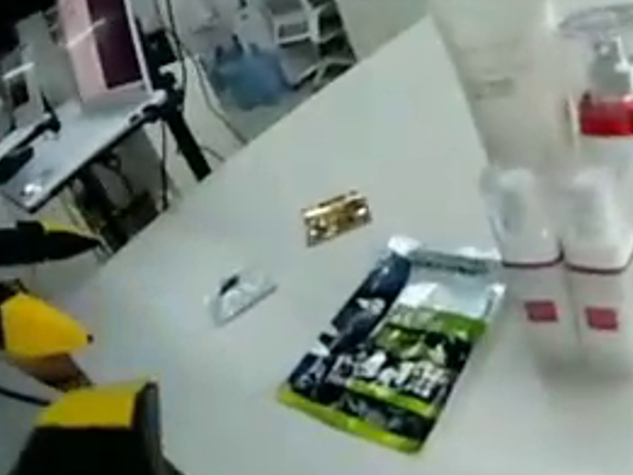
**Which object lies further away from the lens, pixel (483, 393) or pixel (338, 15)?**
pixel (338, 15)

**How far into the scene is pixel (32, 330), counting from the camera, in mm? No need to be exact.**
roughly 232 mm

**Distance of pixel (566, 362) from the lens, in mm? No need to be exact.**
roughly 227 mm

